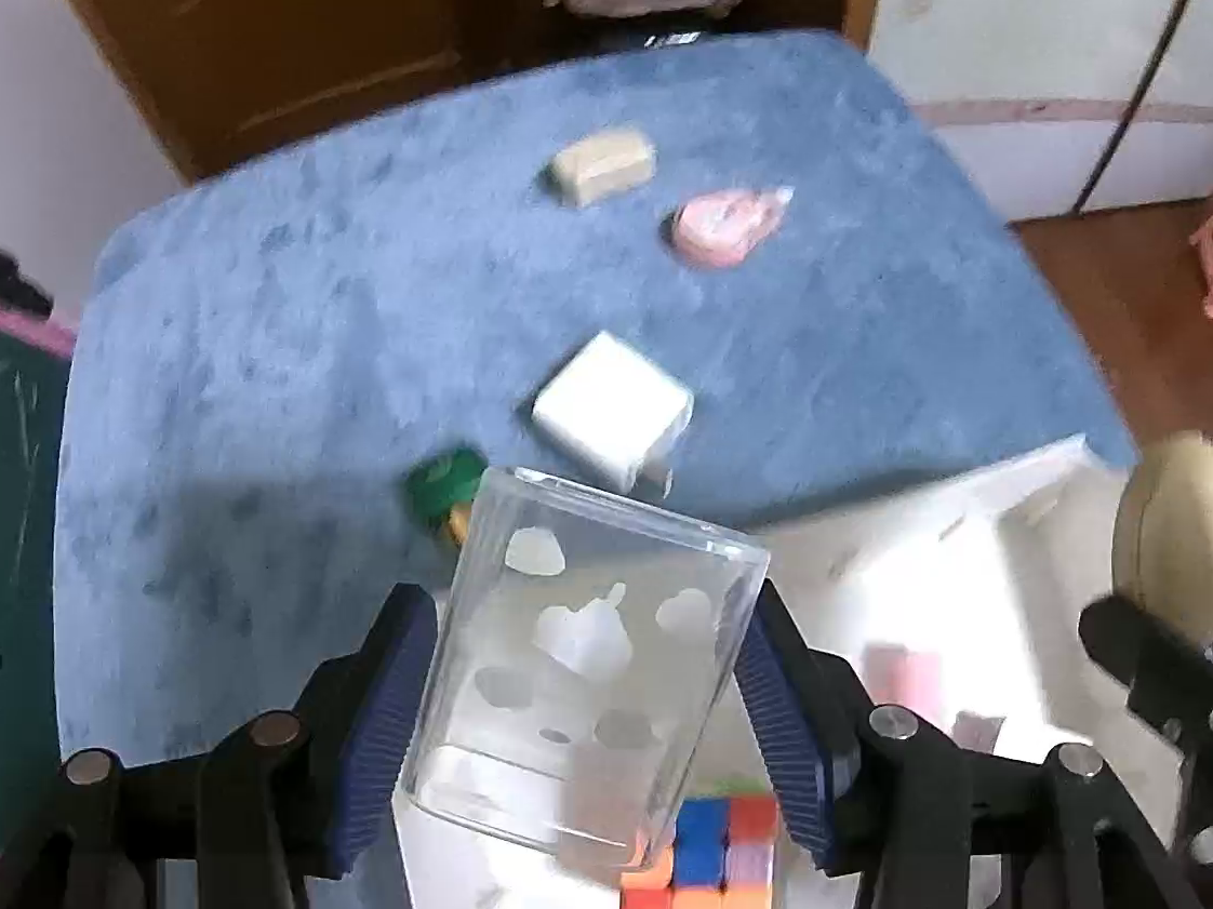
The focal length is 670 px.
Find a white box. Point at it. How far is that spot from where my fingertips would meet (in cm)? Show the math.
Where the fingertips would meet: pixel (576, 600), depth ≈ 13.1 cm
White box: pixel (614, 410), depth ≈ 30.2 cm
Ahead = object depth − fingertip depth = 30.2 − 13.1 = 17.1 cm
Right of the fingertips ≈ 1.7 cm
Down from the fingertips ≈ -4.2 cm
Distance = √(ahead² + right² + down²) = √(17.1² + 1.7² + (-4.2)²) = 17.7 cm
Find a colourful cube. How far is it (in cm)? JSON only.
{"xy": [711, 867], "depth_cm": 19.3}
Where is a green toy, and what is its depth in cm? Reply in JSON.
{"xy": [447, 485], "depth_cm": 28.7}
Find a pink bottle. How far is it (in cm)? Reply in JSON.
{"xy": [722, 226], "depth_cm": 35.9}
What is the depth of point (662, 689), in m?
0.105
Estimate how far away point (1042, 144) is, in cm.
95.1
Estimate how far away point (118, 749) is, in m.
0.275
